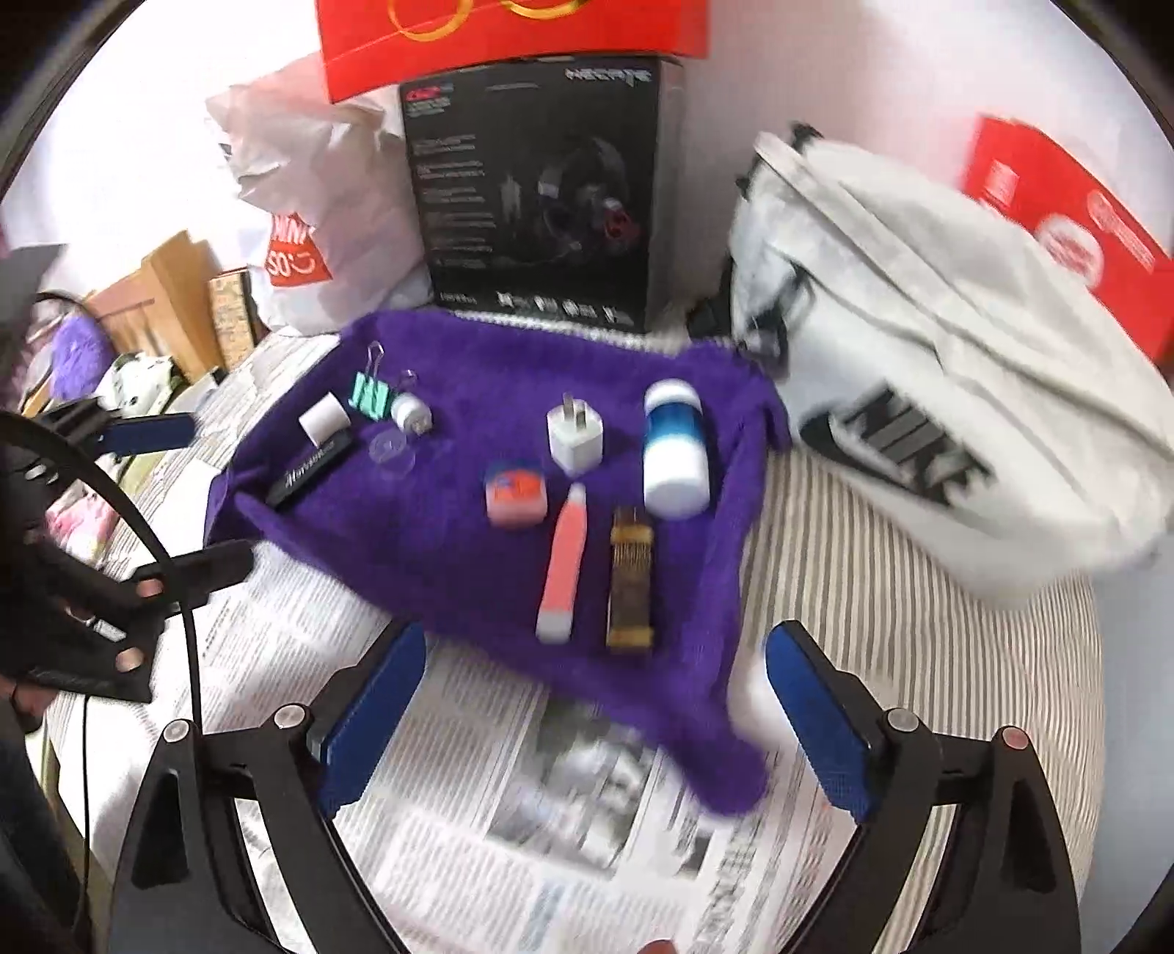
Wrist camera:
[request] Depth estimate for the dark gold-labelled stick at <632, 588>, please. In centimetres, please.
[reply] 21.6 centimetres
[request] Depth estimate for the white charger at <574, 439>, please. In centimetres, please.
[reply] 25.1 centimetres
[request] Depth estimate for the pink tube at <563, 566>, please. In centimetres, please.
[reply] 22.2 centimetres
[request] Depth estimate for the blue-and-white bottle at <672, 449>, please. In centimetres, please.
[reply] 23.6 centimetres
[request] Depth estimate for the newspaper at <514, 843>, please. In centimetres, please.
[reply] 15.5 centimetres
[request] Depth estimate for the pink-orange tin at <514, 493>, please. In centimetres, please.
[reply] 23.8 centimetres
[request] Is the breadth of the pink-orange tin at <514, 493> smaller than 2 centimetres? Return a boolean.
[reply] false
